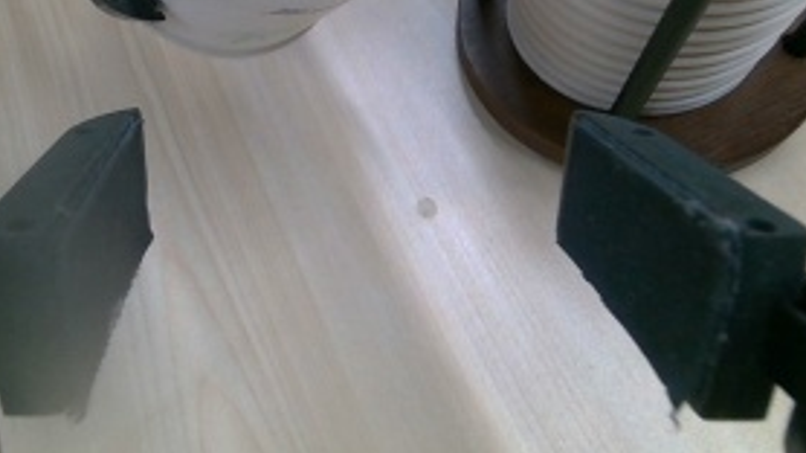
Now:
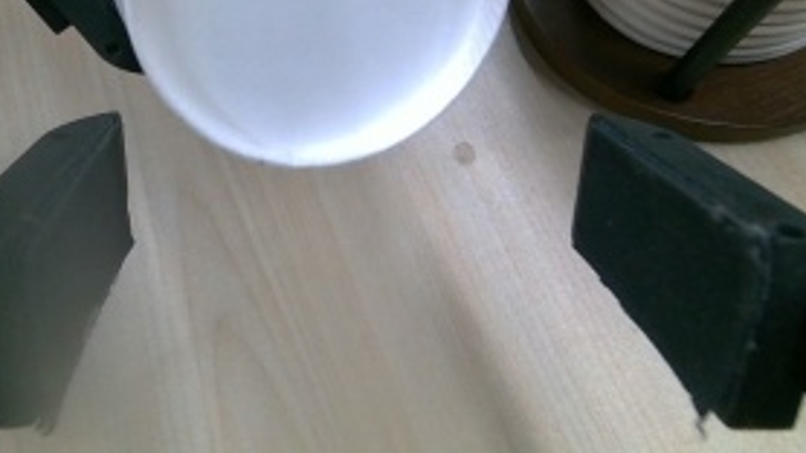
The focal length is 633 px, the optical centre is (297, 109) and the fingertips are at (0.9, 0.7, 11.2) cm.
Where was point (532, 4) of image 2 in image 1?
[479, 68]
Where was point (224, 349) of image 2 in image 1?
[207, 405]
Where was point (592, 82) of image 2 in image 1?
[537, 137]
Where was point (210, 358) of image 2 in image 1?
[193, 415]
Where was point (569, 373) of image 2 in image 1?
[532, 411]
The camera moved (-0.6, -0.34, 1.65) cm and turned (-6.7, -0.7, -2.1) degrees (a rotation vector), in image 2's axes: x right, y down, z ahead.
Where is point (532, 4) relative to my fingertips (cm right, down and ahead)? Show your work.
Same point in image 1: (479, 68)
Lens distortion: small
Corrected for the turn = (479, 68) rotated by (6.7, 0.7, 2.1) degrees = (493, -1)
Shift in x = 493 - 532 = -39 px
Pixels from centre = 493 - 297 = 196 px
Depth = (focal length × move right - pixels from centre × move ahead) / shift = (633 × (-0.6) - 196 × 1.65) / (-39) = (-379.8 - 323.4) / (-39) = -703.2 / (-39) = 18.0 cm
Right of the camera = (x - centre x) × depth / focal length = (532 - 297) × 18.0 / 633 = 6.7 cm
Down from the camera = (y - centre y) × depth / focal length = (4 - 109) × 18.0 / 633 = -3.0 cm
From the fingertips = (right, down, depth) - fingertips = (6.7, -3.0, 18.0) - (0.9, 0.7, 11.2) = (5.8, -3.7, 6.8) cm
Between the fingers? no
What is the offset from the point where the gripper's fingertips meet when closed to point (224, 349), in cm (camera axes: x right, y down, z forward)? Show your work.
Same point in image 1: (207, 405)
Lens distortion: small
Corrected for the turn = (207, 405) rotated by (6.7, 0.7, 2.1) degrees = (210, 316)
Shift in y = 316 - 349 = -33 px
Pixels from centre = 316 - 109 = 207 px
Depth = (focal length × move down - pixels from centre × move ahead) / shift = (633 × (-0.34) - 207 × 1.65) / (-33) = (-215.22 - 341.55) / (-33) = -556.77 / (-33) = 16.9 cm
Right of the camera = (x - centre x) × depth / focal length = (224 - 297) × 16.9 / 633 = -1.9 cm
Down from the camera = (y - centre y) × depth / focal length = (349 - 109) × 16.9 / 633 = 6.4 cm
From the fingertips = (right, down, depth) - fingertips = (-1.9, 6.4, 16.9) - (0.9, 0.7, 11.2) = (-2.8, 5.7, 5.7) cm
Between the fingers? no
